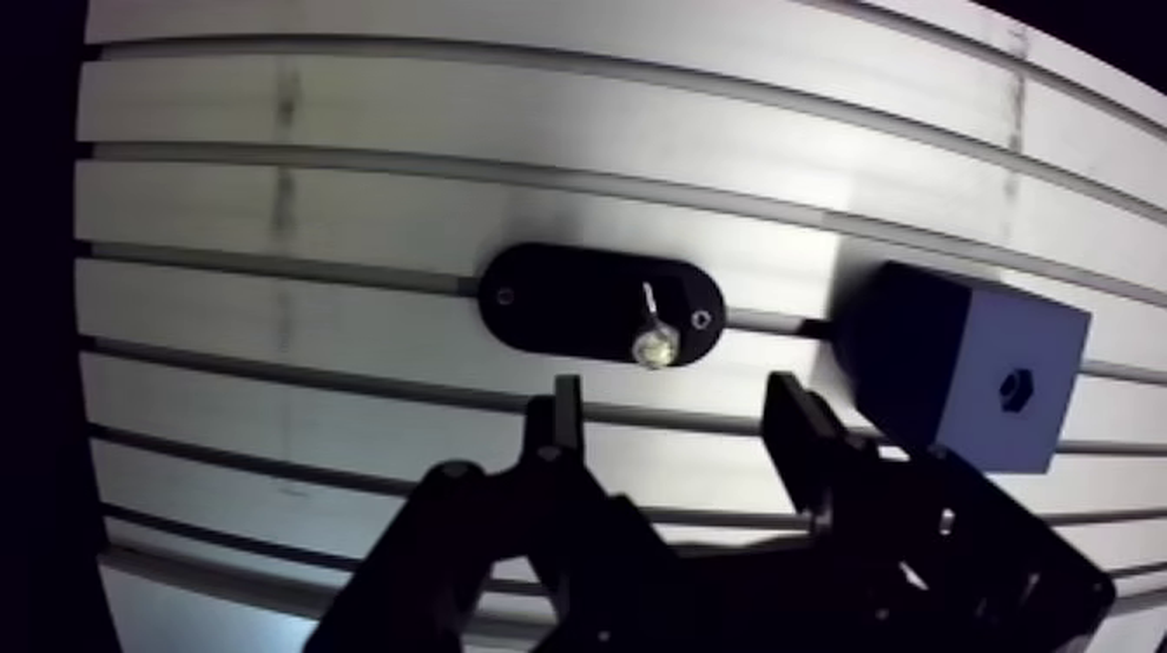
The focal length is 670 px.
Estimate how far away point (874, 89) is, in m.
0.262
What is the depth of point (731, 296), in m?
0.286
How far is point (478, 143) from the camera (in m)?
0.267
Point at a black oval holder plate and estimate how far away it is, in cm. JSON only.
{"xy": [561, 294], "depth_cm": 27.3}
